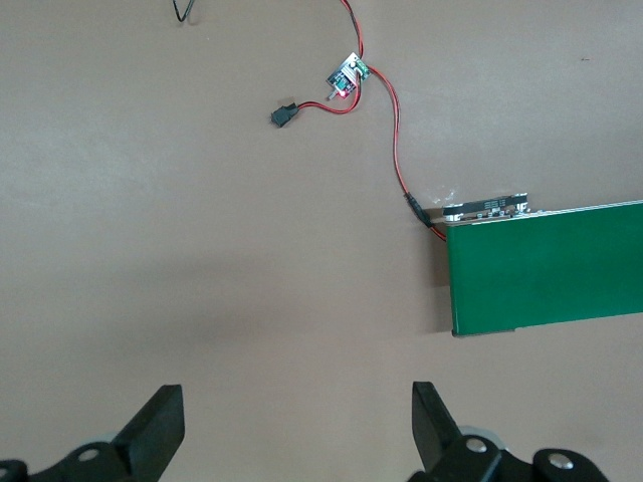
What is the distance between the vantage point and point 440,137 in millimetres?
544

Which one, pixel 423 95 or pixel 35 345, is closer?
pixel 423 95

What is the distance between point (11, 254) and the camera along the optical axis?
1.872 feet

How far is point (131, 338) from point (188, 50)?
42.9 cm

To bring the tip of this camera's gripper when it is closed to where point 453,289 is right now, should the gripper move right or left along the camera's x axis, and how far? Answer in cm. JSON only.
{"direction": "right", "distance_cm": 18.1}

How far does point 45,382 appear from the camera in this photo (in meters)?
0.61

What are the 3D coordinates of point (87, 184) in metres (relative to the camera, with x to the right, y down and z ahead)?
(-0.340, -0.088, 0.555)

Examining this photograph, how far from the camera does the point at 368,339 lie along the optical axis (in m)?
0.59

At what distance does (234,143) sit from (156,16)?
193 millimetres

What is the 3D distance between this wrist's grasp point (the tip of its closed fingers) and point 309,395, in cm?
47.9

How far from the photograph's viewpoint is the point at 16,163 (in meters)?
0.55

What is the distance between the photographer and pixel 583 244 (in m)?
0.50

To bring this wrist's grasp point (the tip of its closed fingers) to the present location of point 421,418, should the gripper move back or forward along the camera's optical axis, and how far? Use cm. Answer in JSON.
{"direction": "back", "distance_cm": 2.9}

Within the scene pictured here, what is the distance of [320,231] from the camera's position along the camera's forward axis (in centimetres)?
56.7

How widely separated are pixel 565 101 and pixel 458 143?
156 mm

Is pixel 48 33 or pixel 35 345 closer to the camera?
pixel 48 33

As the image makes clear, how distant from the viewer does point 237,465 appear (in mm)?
631

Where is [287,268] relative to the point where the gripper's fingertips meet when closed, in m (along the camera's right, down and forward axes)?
(-0.044, -0.028, 0.412)

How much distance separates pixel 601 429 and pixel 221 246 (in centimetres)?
66.7

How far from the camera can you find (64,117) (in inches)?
21.21

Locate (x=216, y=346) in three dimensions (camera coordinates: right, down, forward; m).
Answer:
(-0.166, 0.156, 0.596)

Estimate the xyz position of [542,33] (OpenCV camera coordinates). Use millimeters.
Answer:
(293, -286, 521)

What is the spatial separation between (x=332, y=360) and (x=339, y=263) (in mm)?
154

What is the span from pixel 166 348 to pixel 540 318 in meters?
0.54

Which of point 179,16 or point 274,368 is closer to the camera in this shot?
point 179,16
